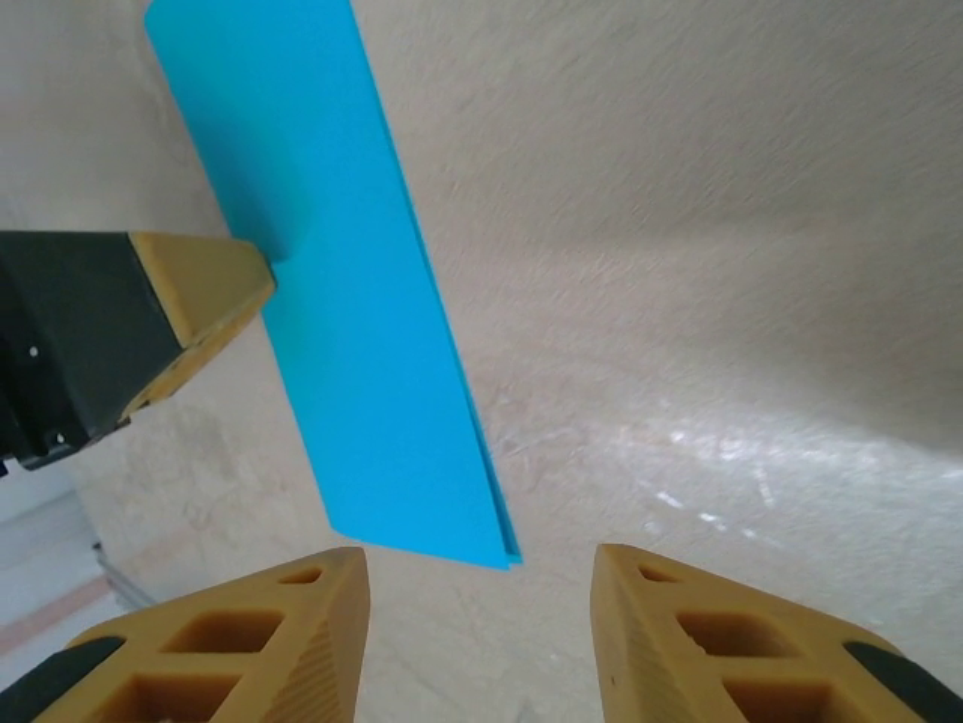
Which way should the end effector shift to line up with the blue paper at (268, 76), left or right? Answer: Left, no doubt.
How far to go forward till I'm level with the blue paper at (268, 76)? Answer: Estimated 122 mm.
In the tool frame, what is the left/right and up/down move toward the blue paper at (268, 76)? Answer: Go 64 mm left and 69 mm up.
